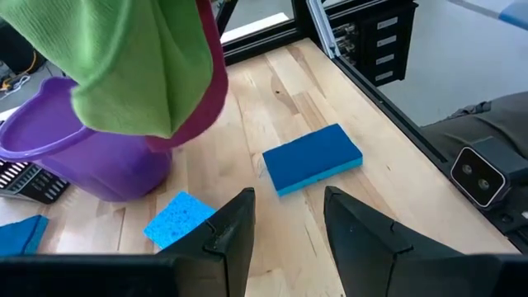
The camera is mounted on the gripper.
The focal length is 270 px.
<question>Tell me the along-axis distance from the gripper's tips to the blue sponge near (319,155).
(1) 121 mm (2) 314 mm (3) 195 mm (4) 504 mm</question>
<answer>(3)</answer>
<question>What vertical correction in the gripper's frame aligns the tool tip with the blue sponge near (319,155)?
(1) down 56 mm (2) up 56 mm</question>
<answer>(1)</answer>
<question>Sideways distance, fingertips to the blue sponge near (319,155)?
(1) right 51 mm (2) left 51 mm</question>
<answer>(1)</answer>
